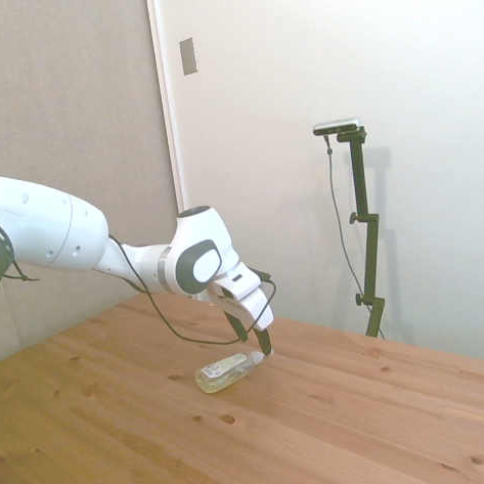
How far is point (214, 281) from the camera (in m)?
0.796
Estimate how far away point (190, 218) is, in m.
0.748
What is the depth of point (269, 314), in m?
0.780
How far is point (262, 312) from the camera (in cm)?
77.2
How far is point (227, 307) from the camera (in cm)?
87.3
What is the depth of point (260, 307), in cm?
77.0
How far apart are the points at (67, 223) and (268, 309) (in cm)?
41.6
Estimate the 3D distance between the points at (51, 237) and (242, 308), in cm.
41.5
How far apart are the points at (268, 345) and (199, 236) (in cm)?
29.0
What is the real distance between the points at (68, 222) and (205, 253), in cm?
26.1
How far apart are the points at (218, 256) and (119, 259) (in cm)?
17.9
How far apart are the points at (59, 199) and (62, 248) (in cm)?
6.5
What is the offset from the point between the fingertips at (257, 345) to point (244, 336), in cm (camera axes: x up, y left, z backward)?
1.4, 2.7, -2.9
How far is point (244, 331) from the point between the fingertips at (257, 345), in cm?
4.6
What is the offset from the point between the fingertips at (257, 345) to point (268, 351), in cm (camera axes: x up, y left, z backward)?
-0.2, -1.8, 4.6
